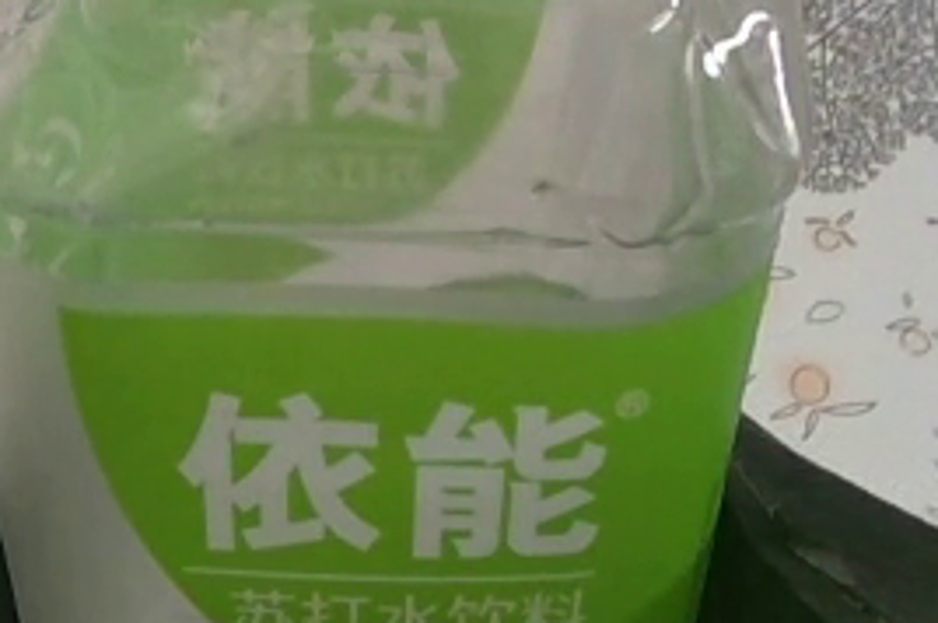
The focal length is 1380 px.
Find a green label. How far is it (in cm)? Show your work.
Location: (446, 523)
Endpoints: (148, 544), (711, 526)
Size in pixels = √((711 − 148)² + (544 − 526)²) = 563 px
True size ≈ 3.8 cm
Distance from the camera = focal length × true size ÷ size in pixels = 1380 × 3.8 ÷ 563 = 9.3 cm
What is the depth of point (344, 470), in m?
0.083
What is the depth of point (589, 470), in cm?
8.4
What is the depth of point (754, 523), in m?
0.093
